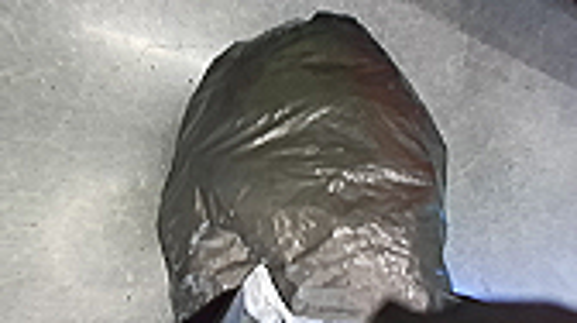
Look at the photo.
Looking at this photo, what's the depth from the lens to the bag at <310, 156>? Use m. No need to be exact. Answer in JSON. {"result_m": 0.21}
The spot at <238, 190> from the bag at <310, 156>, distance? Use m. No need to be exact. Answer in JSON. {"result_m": 0.05}
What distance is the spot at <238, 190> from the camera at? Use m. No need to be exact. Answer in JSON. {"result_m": 0.20}
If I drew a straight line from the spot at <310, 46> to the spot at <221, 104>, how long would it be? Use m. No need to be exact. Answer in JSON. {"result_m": 0.10}
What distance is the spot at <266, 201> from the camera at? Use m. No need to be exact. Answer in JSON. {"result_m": 0.20}
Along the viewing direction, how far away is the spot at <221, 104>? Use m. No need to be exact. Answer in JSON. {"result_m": 0.25}
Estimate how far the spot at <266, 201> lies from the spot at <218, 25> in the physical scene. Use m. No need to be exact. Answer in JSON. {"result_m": 0.30}
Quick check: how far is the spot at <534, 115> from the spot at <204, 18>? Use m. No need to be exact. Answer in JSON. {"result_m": 0.67}
